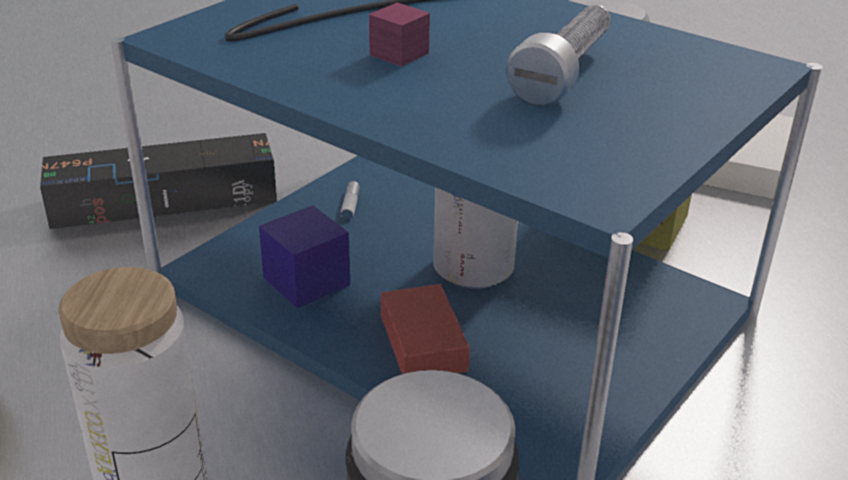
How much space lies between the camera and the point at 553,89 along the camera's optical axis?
0.554 metres

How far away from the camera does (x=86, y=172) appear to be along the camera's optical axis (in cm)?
80.3

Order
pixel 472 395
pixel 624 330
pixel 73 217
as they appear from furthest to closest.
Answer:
pixel 73 217, pixel 624 330, pixel 472 395

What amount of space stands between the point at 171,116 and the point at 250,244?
0.876 feet

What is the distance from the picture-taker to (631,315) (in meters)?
0.703

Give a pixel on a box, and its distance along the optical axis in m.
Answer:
(169, 178), 0.809 m

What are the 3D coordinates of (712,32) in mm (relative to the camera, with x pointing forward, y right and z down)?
(1181, 343, -247)

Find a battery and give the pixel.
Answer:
(350, 200)

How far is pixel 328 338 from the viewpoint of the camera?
677 mm

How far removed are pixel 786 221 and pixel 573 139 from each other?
37.7 centimetres

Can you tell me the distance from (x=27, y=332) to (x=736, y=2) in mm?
957

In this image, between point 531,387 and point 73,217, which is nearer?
point 531,387

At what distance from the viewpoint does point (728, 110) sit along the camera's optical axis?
56.7 centimetres

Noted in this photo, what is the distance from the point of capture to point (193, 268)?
742 mm

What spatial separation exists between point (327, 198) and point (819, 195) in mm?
429

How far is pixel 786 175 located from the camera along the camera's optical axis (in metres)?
0.660

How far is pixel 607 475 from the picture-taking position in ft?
1.895

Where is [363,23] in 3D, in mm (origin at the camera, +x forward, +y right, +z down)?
(667, -41, -145)

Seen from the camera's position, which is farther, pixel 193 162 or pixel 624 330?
pixel 193 162
